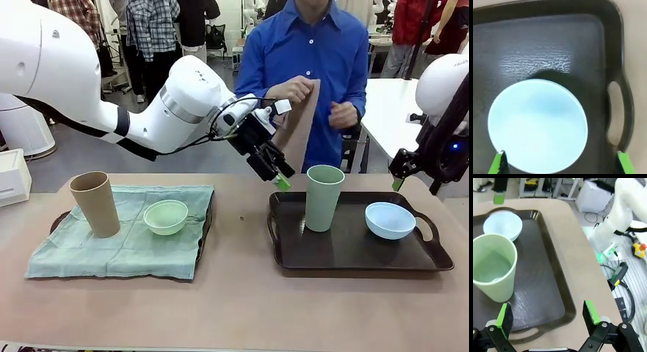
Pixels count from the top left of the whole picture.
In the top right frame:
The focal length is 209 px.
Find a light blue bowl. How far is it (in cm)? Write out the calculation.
Position in the image: (538, 125)
Edges: (502, 90), (574, 162)
Size in the image = sqrt((574 - 502)**2 + (162 - 90)**2) = 102 px
True size ~ 11.3 cm
Distance from the camera = focal length * true size / size in the image = 209 * 11.3 / 102 = 23.2 cm
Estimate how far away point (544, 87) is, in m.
0.212
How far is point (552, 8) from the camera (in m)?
0.228
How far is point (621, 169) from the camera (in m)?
0.120
